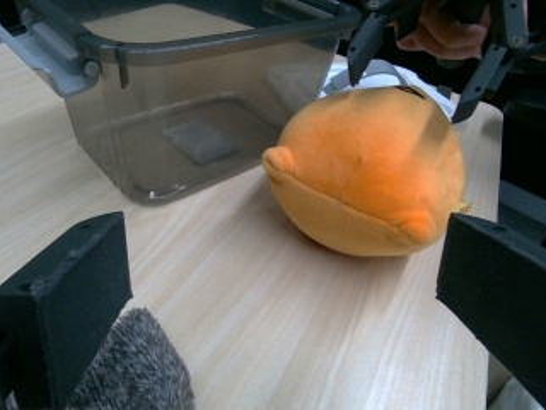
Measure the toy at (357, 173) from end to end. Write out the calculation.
Real size ≈ 13.0 cm
Edge pixels: (269, 181), (463, 165)
Size in the image = sqrt((463 - 269)^2 + (181 - 165)^2) = 195 px
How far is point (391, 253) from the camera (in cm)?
23.2
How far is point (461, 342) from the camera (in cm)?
23.4
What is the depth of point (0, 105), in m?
0.365
